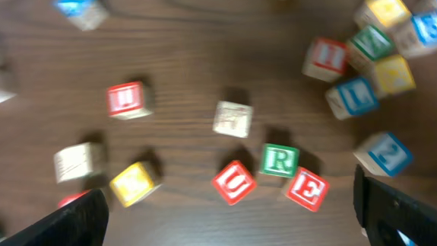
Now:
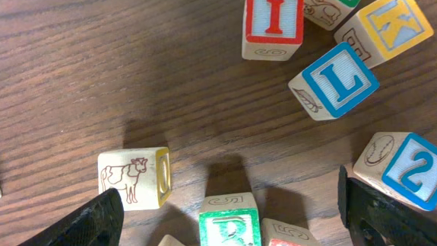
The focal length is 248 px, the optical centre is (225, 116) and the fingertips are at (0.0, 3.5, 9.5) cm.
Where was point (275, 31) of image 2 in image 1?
[328, 63]
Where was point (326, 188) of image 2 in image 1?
[335, 160]
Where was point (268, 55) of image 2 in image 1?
[320, 76]
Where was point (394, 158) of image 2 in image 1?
[377, 144]
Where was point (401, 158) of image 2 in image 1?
[381, 145]
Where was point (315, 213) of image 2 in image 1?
[327, 173]
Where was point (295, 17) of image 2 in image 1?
[341, 59]
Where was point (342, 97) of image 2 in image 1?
[356, 106]
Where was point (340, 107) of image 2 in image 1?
[355, 111]
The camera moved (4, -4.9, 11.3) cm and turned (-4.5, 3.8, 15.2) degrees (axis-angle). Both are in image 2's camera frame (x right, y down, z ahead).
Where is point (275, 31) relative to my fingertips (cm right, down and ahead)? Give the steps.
In image 1: (328, 63)
Lens distortion: small
Corrected for the turn = (328, 63) rotated by (4.5, -3.8, -15.2) degrees = (292, 21)
Parallax in x = 292 - 275 = 17 px
Pixels from centre = 292 - 225 = 67 px
Depth = (focal length * move right - pixels from centre * move ahead) / parallax = (248 * 4 - 67 * 11.3) / 17 = (992 - 757.1) / 17 = 234.9 / 17 = 13.8 cm
Right of the camera = (x - centre x) * depth / focal length = (275 - 225) * 13.8 / 248 = 2.8 cm
Down from the camera = (y - centre y) * depth / focal length = (31 - 116) * 13.8 / 248 = -4.7 cm
From the fingertips = (right, down, depth) - fingertips = (2.8, -4.7, 13.8) - (0.0, 3.5, 9.5) = (2.8, -8.2, 4.3) cm
Is that point where the fingertips would close? no
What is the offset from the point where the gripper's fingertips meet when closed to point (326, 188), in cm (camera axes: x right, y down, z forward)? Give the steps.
In image 1: (335, 160)
Lens distortion: small
Corrected for the turn = (335, 160) rotated by (4.5, -3.8, -15.2) degrees = (320, 112)
Parallax in y = 112 - 188 = -76 px
Pixels from centre = 112 - 116 = -4 px
Depth = (focal length * move down - pixels from centre * move ahead) / parallax = (248 * (-4.9) - (-4) * 11.3) / (-76) = (-1215.2 - (-45.2)) / (-76) = -1170 / (-76) = 15.4 cm
Right of the camera = (x - centre x) * depth / focal length = (326 - 225) * 15.4 / 248 = 6.3 cm
Down from the camera = (y - centre y) * depth / focal length = (188 - 116) * 15.4 / 248 = 4.5 cm
From the fingertips = (right, down, depth) - fingertips = (6.3, 4.5, 15.4) - (0.0, 3.5, 9.5) = (6.3, 1.0, 5.9) cm
Is that point where the fingertips would close? no
